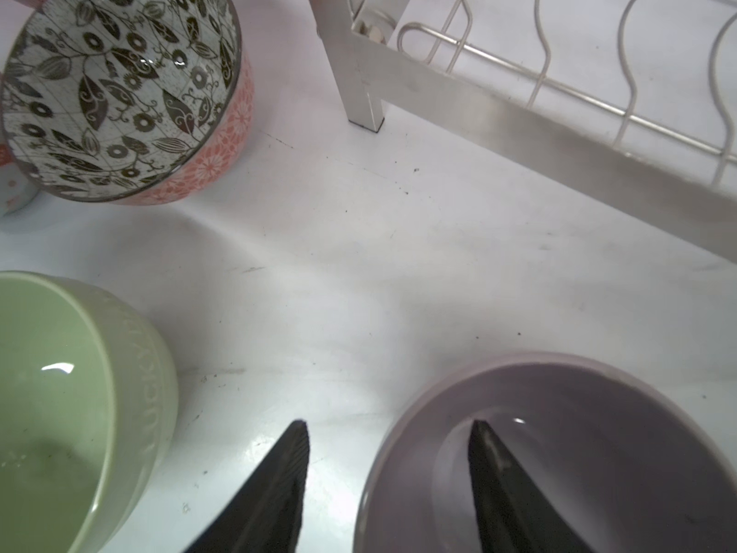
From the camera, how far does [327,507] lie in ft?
0.525

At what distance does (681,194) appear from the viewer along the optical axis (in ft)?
0.305

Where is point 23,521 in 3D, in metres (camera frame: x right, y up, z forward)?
(-0.153, -0.102, 0.152)

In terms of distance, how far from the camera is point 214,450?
17.3 cm

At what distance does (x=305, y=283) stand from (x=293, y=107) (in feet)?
0.337

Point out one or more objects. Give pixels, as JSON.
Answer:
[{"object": "lilac bowl", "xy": [601, 432]}]

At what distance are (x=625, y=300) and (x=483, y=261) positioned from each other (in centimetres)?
7.1

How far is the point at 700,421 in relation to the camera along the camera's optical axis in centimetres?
13.7

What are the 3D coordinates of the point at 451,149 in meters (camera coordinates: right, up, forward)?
(0.047, 0.068, 0.169)

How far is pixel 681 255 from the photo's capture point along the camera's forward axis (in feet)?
0.476

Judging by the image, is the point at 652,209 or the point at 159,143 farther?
the point at 159,143

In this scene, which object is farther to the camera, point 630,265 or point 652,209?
point 630,265

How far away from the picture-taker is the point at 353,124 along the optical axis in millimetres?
181

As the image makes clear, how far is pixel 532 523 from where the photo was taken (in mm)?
59

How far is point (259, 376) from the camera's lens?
173mm

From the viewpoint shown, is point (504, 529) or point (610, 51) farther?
point (610, 51)

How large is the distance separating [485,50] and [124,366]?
0.229m

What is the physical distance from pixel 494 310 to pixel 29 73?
255 mm
